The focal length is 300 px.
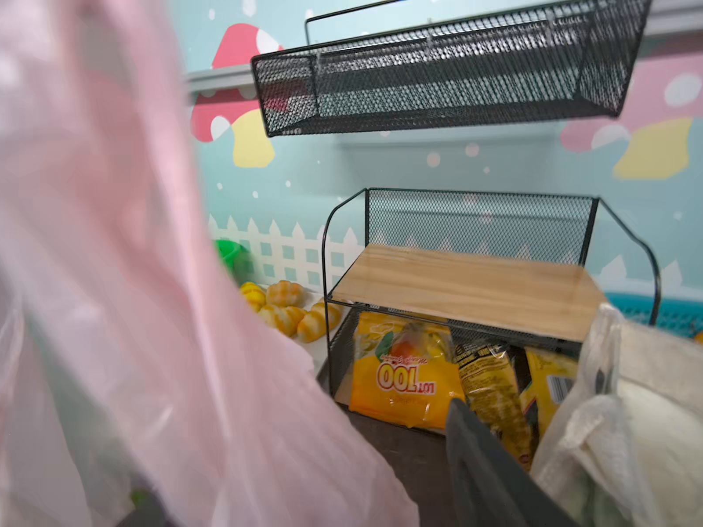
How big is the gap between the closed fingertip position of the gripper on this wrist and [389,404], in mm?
257

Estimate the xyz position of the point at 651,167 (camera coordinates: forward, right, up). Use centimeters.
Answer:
(37.7, 38.5, 11.6)

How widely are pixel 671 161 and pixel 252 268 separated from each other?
2.435ft

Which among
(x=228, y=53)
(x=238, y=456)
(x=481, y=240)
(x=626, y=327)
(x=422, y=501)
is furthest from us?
(x=228, y=53)

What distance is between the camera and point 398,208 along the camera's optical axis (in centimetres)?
52.5

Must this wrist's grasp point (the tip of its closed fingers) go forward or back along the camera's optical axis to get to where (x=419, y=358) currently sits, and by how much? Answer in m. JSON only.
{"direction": "forward", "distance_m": 0.261}

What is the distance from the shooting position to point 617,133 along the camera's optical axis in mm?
376

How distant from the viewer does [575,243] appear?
442 millimetres

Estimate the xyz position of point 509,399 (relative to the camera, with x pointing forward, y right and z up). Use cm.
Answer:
(33.1, 17.4, -13.9)

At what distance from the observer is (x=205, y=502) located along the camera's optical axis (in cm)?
6.5

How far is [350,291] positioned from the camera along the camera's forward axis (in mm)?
347

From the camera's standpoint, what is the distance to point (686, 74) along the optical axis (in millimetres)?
334

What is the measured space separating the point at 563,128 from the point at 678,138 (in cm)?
12.1

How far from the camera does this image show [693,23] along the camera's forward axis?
29.8cm

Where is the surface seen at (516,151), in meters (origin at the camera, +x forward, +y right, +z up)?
(0.425, 0.240, 0.154)

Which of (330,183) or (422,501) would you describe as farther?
(330,183)

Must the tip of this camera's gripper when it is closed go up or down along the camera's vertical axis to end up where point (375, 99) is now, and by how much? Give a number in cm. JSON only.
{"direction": "up", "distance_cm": 28.0}

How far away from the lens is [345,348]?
42.6 cm

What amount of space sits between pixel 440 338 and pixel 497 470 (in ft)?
1.115

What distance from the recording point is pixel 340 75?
1.449 ft

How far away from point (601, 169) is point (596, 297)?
0.193 meters

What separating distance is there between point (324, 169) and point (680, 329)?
577 millimetres

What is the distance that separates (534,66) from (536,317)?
11.23 inches

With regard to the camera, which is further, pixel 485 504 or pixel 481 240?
pixel 481 240

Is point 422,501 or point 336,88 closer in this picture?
point 422,501

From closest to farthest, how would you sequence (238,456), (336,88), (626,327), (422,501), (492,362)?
(238,456) → (626,327) → (422,501) → (492,362) → (336,88)

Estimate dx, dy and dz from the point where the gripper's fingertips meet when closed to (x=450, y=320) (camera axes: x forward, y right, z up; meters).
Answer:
(0.207, 0.102, -0.007)
